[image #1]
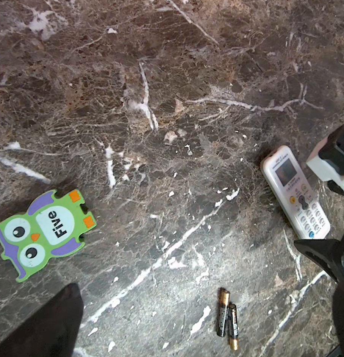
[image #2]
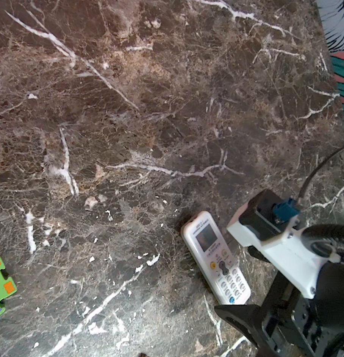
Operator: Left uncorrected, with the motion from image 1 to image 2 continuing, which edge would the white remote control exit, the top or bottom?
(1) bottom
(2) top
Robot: 1
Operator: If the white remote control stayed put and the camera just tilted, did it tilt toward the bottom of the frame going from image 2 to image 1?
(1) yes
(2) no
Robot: 1
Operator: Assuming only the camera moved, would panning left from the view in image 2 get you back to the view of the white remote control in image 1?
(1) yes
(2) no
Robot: 1
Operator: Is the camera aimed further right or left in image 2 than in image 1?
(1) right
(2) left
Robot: 1
